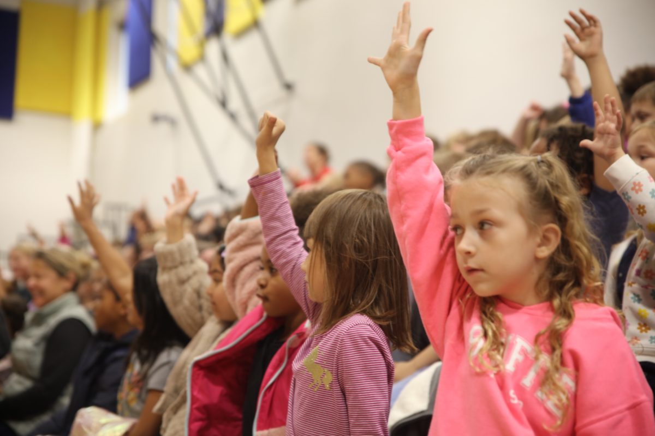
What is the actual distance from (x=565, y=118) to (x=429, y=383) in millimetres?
1133

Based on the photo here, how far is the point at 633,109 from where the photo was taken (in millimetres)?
2100

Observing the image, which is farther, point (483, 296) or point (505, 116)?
point (505, 116)

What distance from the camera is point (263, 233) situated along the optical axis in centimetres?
177

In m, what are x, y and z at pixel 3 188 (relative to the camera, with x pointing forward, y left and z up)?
(12.42, 5.81, 0.52)

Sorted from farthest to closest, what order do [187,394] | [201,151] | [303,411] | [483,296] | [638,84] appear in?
[201,151] → [638,84] → [187,394] → [303,411] → [483,296]

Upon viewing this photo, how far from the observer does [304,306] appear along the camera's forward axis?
5.63 ft

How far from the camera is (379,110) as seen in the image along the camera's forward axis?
5.31 meters

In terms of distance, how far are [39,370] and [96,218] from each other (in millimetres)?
8818

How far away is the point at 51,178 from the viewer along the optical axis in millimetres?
12875

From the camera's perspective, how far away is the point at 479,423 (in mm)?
1188

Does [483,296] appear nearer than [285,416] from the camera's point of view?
Yes

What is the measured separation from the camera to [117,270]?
9.66 ft

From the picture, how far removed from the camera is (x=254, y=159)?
24.0 feet

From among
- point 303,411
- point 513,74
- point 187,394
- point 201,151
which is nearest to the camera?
point 303,411

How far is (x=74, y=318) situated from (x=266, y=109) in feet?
12.6

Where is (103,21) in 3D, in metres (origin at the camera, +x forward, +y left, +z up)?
(12.20, 3.94, 3.47)

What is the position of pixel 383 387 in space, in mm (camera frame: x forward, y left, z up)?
(1446, -117, -355)

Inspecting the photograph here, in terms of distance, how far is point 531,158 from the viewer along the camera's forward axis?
1.32m

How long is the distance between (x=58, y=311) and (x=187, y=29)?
605 cm

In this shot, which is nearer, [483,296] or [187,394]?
[483,296]

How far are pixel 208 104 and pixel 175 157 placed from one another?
4.06 ft

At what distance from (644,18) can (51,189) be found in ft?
38.0
